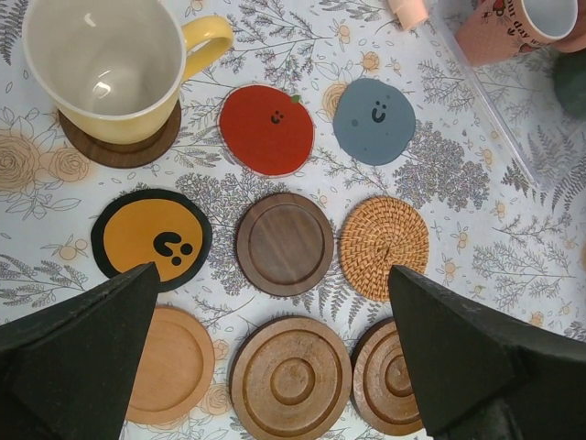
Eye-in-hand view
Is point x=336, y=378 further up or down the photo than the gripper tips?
down
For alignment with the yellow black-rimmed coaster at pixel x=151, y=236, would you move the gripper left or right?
left
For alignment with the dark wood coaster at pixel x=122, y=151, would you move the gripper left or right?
left
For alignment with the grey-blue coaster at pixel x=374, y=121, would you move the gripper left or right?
right
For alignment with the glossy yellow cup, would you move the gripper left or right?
left
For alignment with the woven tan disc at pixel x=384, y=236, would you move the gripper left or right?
right
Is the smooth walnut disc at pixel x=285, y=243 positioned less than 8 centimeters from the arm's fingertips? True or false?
false
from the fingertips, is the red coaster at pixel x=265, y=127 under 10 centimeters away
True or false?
false
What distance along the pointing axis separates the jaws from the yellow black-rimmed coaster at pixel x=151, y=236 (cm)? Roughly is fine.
roughly 11 centimeters
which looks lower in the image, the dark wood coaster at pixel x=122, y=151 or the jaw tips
the jaw tips
